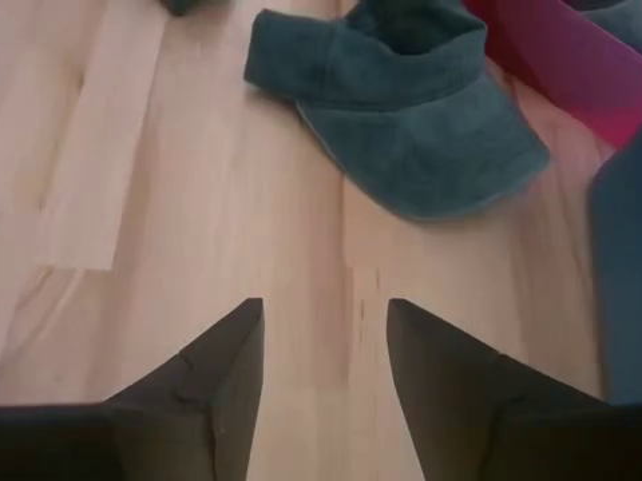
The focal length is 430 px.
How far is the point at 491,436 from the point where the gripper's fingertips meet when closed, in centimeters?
5.1

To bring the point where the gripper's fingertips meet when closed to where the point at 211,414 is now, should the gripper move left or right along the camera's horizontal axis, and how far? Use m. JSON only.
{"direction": "left", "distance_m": 0.017}

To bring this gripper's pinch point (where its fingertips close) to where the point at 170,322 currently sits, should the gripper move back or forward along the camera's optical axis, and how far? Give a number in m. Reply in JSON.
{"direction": "forward", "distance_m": 0.128}

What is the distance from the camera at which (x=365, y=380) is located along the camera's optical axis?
246mm

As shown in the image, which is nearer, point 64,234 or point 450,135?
point 64,234

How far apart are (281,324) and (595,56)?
0.949ft

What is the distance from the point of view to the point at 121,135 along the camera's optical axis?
0.28 meters

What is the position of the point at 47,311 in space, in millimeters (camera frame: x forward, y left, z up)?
(226, 150, -39)

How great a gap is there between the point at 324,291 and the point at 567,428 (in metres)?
0.21

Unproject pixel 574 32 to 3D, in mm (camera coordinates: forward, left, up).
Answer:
(318, -178, 147)

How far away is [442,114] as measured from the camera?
28.2 centimetres

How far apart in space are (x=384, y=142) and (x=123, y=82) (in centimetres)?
18.7

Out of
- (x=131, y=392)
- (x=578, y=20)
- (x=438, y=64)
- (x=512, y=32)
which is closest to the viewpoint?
(x=131, y=392)

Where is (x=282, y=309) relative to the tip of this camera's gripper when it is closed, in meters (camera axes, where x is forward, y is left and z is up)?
(0.144, 0.025, -0.021)

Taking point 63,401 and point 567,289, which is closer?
point 63,401

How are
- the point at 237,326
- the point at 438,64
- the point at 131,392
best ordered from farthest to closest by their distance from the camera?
the point at 438,64
the point at 237,326
the point at 131,392

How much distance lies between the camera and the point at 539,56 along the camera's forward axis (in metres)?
0.35

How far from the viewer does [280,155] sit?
0.971ft

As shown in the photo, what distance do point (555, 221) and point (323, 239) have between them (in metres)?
0.17

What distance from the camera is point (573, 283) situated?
0.979ft

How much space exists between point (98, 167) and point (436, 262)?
225 millimetres

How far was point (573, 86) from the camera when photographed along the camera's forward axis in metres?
0.34

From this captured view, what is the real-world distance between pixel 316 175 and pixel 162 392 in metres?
0.25

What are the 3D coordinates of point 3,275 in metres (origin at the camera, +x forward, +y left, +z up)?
(0.229, 0.178, -0.020)

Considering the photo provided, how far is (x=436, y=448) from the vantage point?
3.22 inches

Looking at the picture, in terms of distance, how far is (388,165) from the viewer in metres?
0.29

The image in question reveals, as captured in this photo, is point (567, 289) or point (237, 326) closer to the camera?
point (237, 326)
